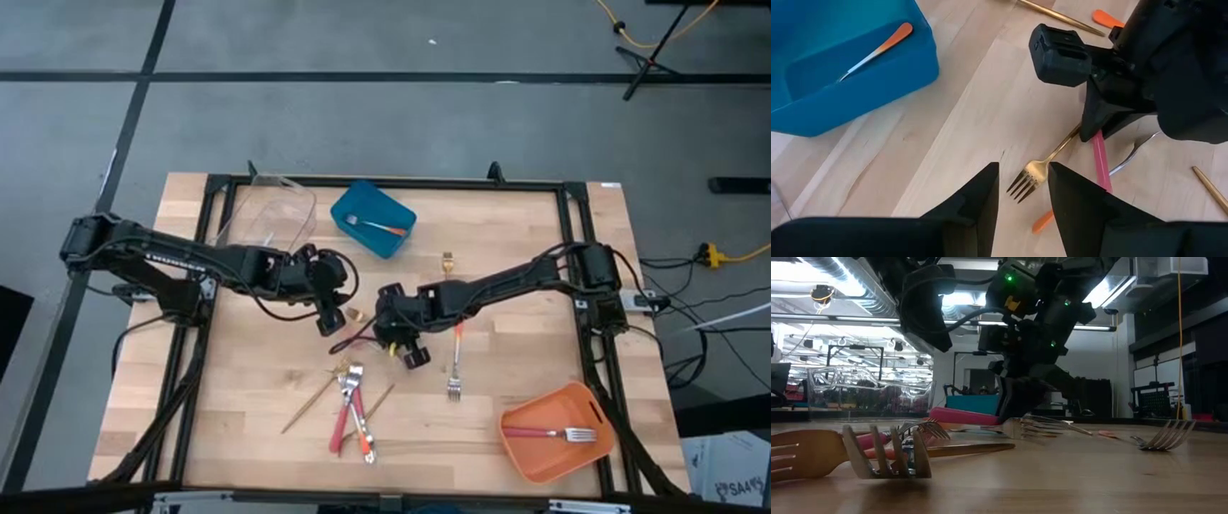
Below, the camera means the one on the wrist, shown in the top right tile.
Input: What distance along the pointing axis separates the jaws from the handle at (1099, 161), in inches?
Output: 4.1 inches.
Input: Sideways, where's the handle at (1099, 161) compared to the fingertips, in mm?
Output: Right by 85 millimeters.
